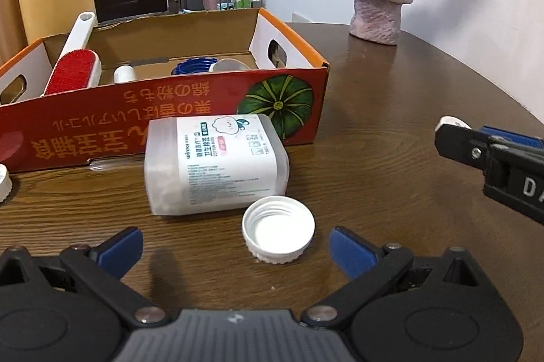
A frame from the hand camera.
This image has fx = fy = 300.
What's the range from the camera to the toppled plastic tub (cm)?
16.3
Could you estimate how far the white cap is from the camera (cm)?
15.9
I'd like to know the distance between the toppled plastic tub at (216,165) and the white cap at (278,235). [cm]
5.2
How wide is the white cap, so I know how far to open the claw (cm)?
4.1
